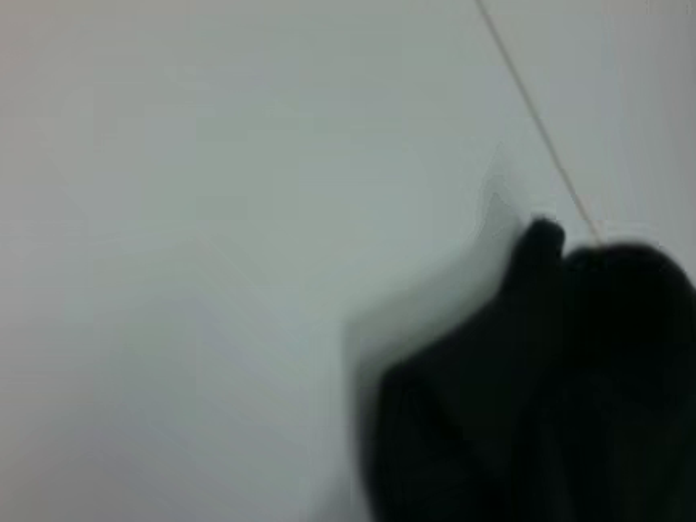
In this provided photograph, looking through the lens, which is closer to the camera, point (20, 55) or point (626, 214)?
point (20, 55)

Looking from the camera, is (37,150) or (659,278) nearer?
(37,150)

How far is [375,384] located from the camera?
223 mm

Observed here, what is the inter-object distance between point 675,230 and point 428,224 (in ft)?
0.805

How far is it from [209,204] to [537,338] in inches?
4.63

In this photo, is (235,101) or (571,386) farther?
(571,386)

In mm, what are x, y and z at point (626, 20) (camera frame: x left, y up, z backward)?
(-135, 118, -498)

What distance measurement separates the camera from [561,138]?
1.224 feet

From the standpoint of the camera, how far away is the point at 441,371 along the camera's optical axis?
0.765 ft

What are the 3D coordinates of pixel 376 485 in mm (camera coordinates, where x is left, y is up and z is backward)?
(-6, -49, -213)

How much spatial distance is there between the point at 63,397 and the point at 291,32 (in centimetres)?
11.8

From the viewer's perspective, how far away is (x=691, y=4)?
0.649 meters

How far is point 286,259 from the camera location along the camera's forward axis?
207 millimetres

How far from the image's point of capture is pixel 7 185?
149 millimetres

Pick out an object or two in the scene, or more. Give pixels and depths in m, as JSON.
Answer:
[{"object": "shirt", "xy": [589, 458], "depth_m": 0.250}]

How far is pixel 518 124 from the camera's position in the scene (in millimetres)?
343

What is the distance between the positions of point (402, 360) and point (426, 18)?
0.388ft

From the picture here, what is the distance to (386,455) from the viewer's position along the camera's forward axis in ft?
0.704
